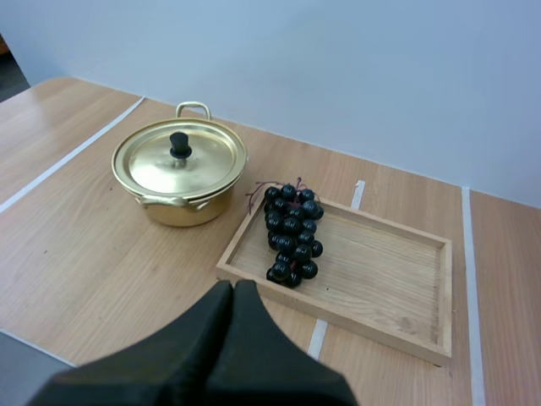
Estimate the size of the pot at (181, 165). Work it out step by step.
True size ≈ 16.5 cm
Edge pixels: (148, 125), (223, 210)
Size in the image = √((223 - 148)² + (210 - 125)²) = 113 px
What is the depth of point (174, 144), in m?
0.406
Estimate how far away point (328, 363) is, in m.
0.334
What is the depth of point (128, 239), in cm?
41.9
